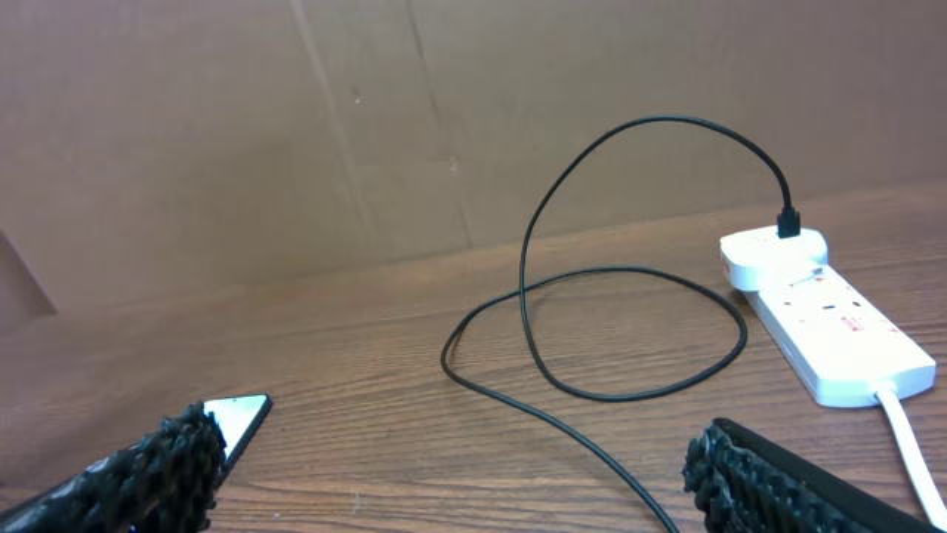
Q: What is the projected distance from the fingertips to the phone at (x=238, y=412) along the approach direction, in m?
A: 0.267 m forward.
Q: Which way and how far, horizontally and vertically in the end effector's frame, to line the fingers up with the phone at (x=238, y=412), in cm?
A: The gripper should go 21.3 cm left and 23.3 cm down.
